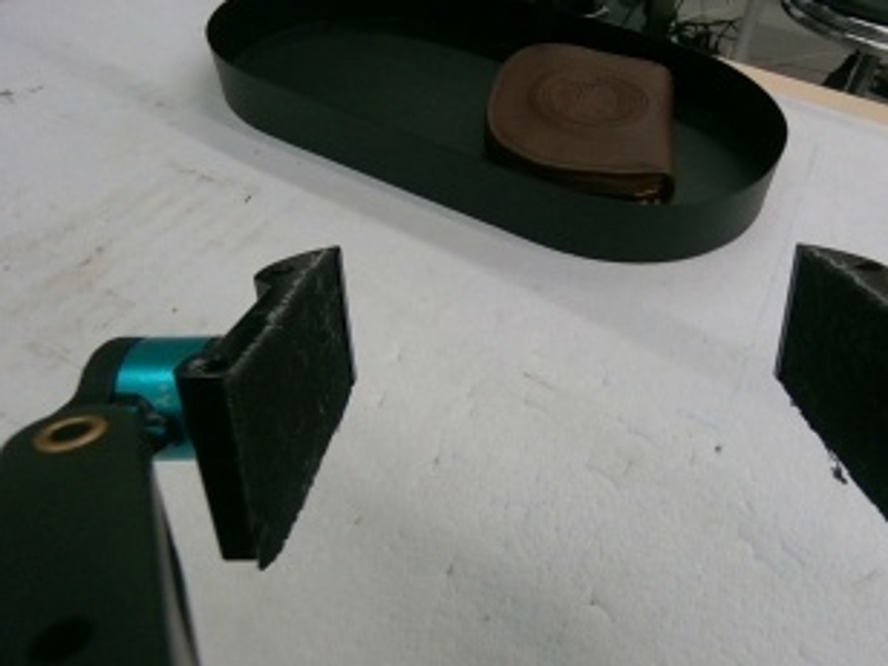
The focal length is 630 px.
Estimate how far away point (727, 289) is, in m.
0.25
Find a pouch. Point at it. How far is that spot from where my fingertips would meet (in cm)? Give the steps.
Where the fingertips would meet: pixel (564, 356), depth ≈ 11.2 cm
Pouch: pixel (578, 116), depth ≈ 27.3 cm
Forward = object depth - fingertip depth = 27.3 - 11.2 = 16.1 cm
Right of the fingertips ≈ 1.9 cm
Down from the fingertips ≈ -9.5 cm
Straight-line distance = √(forward² + right² + down²) = √(16.1² + 1.9² + (-9.5)²) = 18.8 cm
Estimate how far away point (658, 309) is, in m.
0.24
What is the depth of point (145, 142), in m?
0.29
